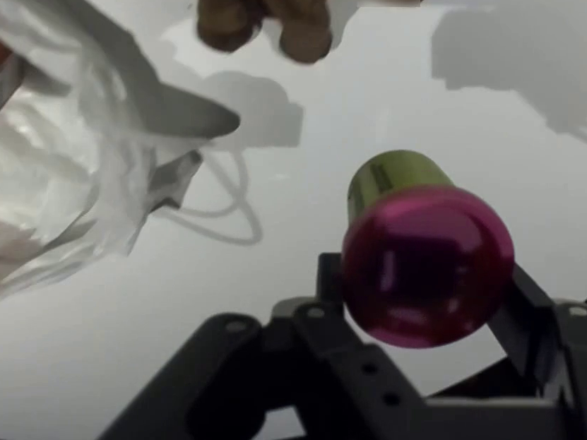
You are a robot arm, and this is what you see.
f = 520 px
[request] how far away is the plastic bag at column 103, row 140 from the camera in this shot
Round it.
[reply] The camera is 32 centimetres from the plastic bag at column 103, row 140.
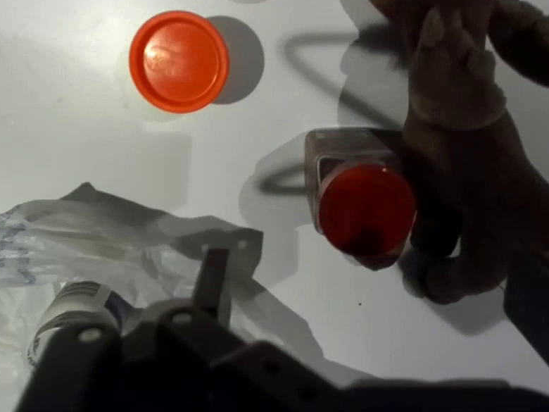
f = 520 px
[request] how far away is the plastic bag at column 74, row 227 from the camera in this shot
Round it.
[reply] The camera is 28 centimetres from the plastic bag at column 74, row 227.
